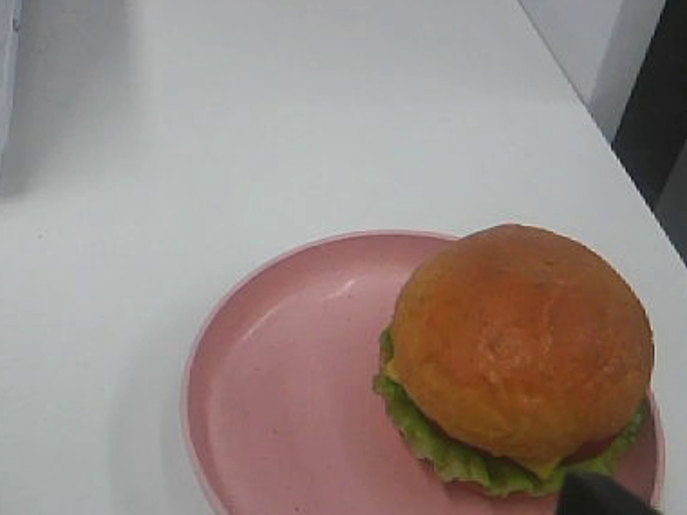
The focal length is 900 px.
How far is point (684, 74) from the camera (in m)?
1.386
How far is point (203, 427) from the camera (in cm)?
38.2
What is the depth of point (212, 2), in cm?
64.3
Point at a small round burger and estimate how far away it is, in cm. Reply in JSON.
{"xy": [516, 355], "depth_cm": 31.4}
